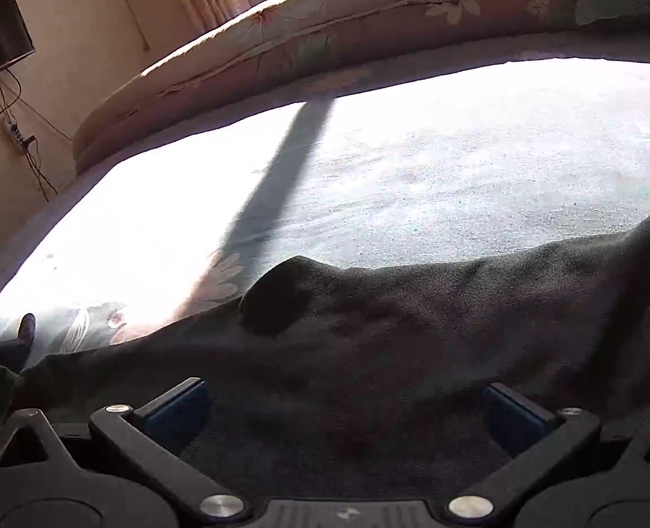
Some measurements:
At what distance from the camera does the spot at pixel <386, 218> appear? 12.5 inches
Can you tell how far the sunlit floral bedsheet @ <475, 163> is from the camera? 13.3 inches
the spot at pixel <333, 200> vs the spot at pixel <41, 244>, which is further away The spot at pixel <41, 244>
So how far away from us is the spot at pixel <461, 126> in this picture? 16.0 inches
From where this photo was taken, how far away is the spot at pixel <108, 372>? 10.9 inches
